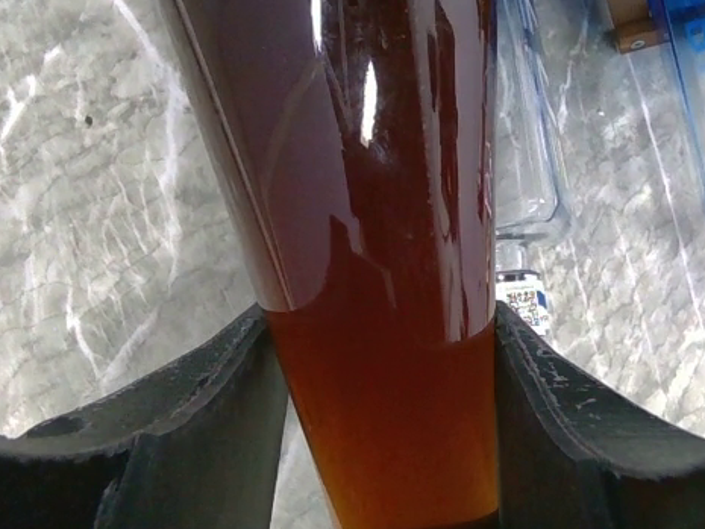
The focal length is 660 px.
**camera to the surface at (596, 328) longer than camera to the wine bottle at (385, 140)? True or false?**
True

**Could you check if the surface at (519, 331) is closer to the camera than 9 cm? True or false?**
False

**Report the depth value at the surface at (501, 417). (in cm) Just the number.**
12.4

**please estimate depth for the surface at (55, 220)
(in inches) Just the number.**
9.6

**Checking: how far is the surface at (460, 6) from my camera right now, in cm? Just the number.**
10.7

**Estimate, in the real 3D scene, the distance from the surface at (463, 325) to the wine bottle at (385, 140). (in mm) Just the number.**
36

